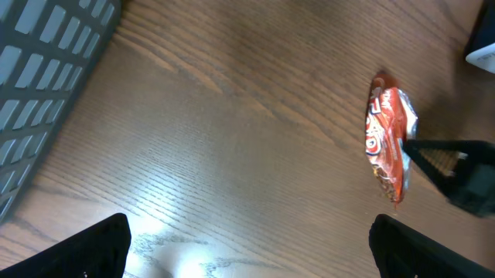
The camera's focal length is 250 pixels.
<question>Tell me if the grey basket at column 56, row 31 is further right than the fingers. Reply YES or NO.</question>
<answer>NO</answer>
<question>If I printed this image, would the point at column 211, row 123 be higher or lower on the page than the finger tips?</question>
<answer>higher</answer>
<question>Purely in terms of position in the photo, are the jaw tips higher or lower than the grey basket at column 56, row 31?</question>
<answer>lower</answer>
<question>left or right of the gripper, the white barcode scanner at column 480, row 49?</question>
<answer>right</answer>
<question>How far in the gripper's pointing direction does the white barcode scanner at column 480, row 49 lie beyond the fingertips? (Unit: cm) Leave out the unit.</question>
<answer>26.8</answer>
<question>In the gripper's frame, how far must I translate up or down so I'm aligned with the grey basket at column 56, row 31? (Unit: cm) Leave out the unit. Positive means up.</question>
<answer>6.3</answer>
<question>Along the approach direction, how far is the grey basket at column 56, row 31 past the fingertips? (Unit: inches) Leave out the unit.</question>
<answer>5.0</answer>
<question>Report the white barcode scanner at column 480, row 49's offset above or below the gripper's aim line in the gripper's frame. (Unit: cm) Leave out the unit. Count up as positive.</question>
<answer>3.6</answer>
